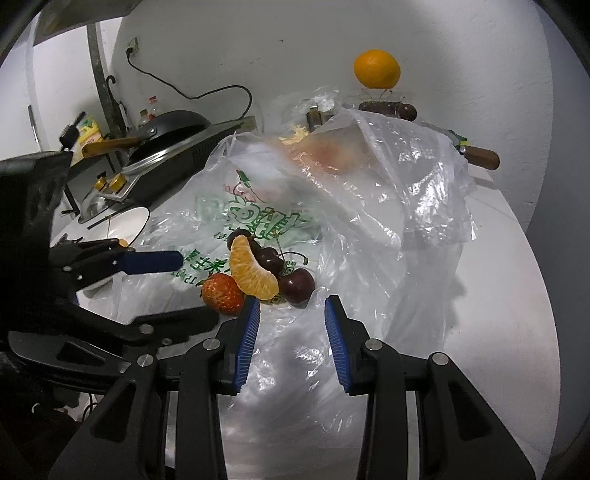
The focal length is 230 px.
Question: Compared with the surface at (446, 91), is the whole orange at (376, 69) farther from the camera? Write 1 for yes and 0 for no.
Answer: 0

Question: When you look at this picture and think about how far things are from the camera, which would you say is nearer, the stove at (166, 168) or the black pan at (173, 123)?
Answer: The stove

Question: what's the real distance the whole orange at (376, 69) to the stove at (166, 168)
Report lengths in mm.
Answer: 464 mm

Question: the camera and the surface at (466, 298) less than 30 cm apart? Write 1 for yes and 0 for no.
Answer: 1

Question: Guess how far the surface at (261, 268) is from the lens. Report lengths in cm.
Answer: 18.1 cm

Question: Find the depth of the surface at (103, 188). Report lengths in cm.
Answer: 44.7 cm

